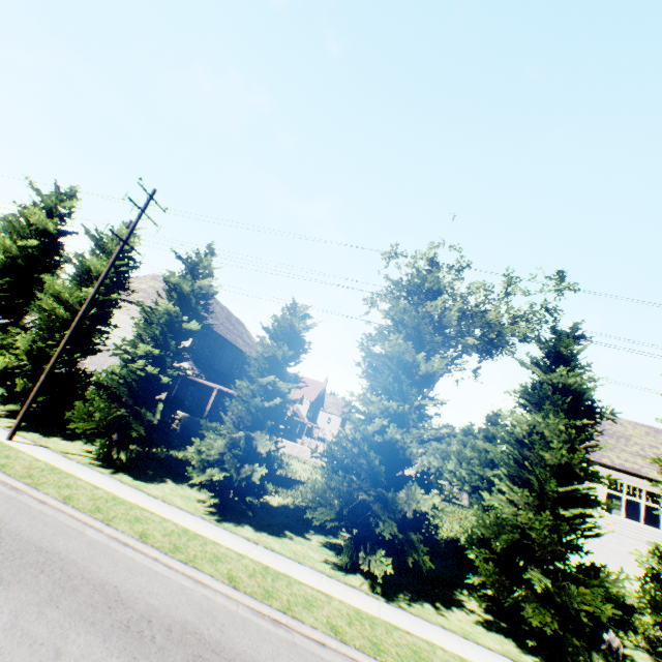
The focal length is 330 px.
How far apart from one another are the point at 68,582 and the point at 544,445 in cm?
1314

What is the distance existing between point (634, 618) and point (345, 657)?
47.7ft

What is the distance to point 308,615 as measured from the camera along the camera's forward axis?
300 inches

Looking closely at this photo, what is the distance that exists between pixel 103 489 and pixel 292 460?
51.1 feet

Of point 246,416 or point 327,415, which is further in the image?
point 327,415

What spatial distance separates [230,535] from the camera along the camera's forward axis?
34.9 feet

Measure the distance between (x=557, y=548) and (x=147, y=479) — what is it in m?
14.8

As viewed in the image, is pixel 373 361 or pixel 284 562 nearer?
pixel 284 562

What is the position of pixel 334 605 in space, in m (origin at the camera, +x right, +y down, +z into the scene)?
(0.09, 7.03, 8.47)

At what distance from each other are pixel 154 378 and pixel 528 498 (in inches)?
587

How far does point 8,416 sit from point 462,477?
48.6m

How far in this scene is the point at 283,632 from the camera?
6.92 m

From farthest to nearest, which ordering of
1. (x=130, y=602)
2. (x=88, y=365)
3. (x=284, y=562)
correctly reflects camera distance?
(x=88, y=365) → (x=284, y=562) → (x=130, y=602)

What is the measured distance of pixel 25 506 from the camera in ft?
27.5

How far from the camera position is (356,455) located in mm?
11594

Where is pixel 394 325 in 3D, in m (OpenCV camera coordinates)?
(2.69, -0.24, 13.98)

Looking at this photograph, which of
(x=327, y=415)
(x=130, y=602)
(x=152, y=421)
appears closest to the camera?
(x=130, y=602)

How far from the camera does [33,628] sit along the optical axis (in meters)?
4.99

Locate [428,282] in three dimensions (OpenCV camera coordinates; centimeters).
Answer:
(412, -203, 1394)

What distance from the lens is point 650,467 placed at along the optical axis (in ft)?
64.4

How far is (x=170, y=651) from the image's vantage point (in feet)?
17.8

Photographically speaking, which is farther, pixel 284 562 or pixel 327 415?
pixel 327 415

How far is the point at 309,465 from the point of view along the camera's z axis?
24.9 metres
